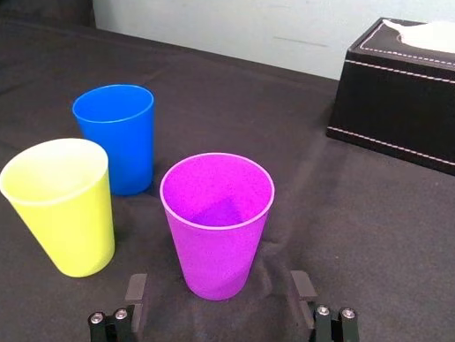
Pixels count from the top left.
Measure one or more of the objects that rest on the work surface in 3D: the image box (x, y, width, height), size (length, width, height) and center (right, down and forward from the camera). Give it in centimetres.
- purple plastic cup: [160, 153, 114, 147]; [6.4, 6.2, 8.3]; [-0.8, 4.0, 22.0] cm

